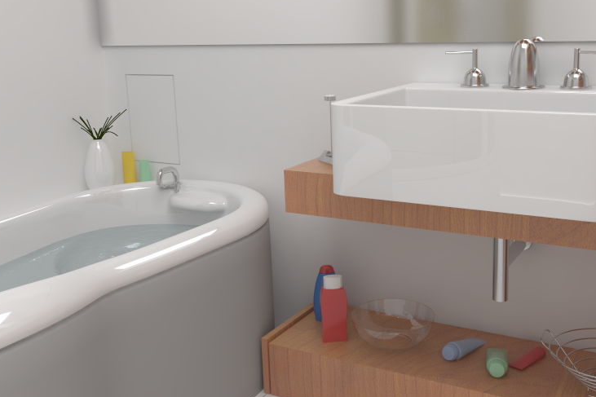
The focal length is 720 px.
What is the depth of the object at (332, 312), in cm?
217.1
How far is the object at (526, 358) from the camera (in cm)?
201.3
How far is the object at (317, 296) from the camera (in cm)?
231.3
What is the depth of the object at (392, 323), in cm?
214.1
